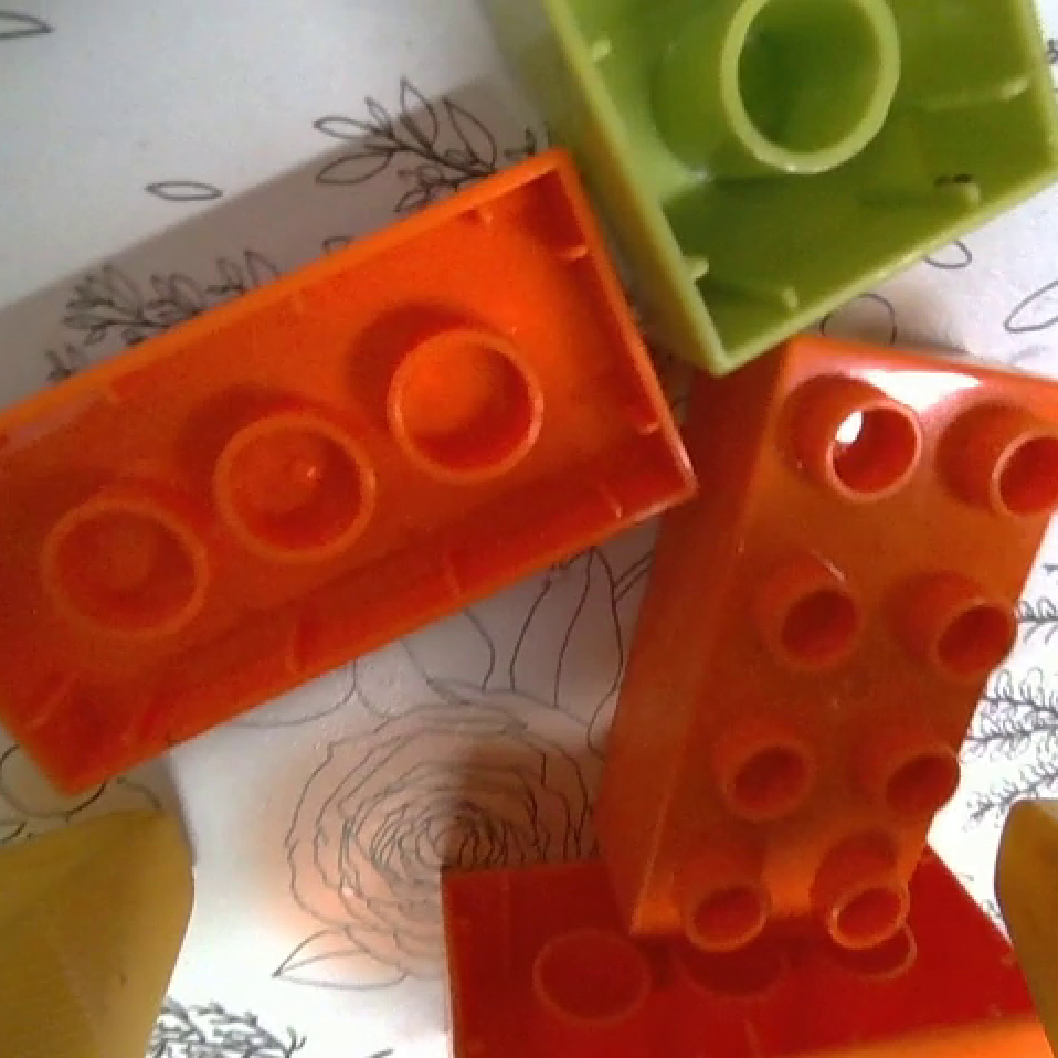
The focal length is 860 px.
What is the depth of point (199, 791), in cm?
9.5
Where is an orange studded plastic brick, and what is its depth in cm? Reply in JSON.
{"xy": [551, 981], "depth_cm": 9.1}
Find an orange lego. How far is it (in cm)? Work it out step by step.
Position in the image: (414, 422)
Edge pixels: (196, 321), (357, 655)
Size in pixels = √((357 - 196)² + (655 - 321)²) = 371 px
Physical size ≈ 3.1 cm
Distance from the camera = focal length · physical size / size in pixels = 860 · 3.1 / 371 = 7.2 cm
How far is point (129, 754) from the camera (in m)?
0.08
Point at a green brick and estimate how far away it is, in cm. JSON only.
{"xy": [780, 151], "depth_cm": 6.2}
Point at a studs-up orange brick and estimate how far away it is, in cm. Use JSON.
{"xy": [840, 577], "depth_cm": 7.5}
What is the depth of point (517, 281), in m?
0.07
